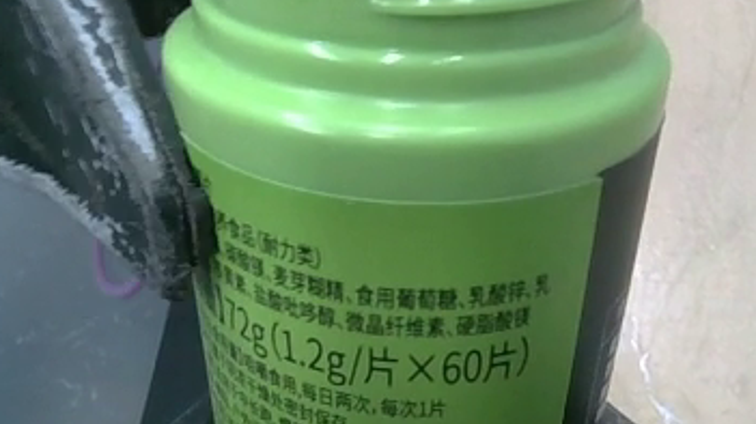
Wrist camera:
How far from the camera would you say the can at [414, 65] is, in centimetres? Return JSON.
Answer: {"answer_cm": 6.8}
